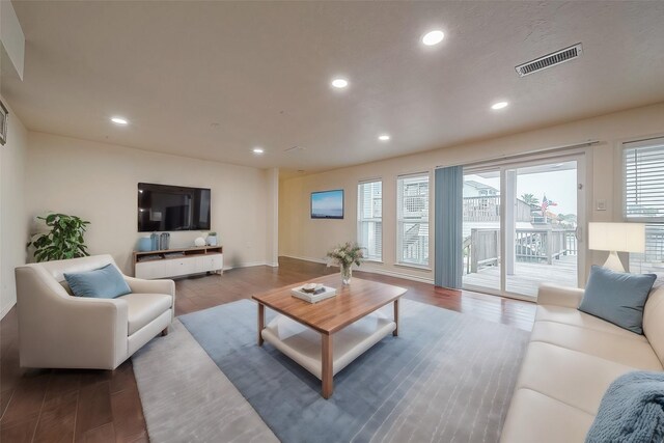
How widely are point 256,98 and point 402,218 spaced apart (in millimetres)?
3588

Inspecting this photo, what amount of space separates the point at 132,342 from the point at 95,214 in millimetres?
3476

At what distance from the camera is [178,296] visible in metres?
3.71

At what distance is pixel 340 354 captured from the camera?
1837 millimetres

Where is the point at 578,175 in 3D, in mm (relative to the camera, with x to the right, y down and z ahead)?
(3230, -598, 3213)

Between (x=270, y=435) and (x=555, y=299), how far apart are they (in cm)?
259

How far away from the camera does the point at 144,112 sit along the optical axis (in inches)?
118

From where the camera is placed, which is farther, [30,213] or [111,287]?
[30,213]

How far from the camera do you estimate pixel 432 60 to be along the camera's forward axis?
6.49 feet

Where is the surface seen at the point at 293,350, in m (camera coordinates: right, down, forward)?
(-0.30, 1.01, 1.92)

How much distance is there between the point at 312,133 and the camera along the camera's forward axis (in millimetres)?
3682

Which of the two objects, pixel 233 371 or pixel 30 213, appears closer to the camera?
pixel 233 371

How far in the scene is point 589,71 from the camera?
2.10 m

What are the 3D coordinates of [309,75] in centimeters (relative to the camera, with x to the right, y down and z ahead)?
(-20, -130, 218)

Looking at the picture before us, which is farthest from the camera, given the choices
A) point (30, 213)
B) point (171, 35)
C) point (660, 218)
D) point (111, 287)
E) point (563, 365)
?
point (30, 213)

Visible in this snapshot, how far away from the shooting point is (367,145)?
4301mm

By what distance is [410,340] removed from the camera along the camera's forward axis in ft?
7.84

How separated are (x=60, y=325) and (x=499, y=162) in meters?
5.23

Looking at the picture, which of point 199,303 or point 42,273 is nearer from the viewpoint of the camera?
point 42,273

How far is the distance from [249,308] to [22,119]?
3918 millimetres

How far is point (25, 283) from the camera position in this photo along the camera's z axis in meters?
1.74

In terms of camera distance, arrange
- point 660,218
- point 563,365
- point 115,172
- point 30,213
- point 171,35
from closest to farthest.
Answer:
point 563,365 < point 171,35 < point 660,218 < point 30,213 < point 115,172

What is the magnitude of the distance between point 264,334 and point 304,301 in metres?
0.48
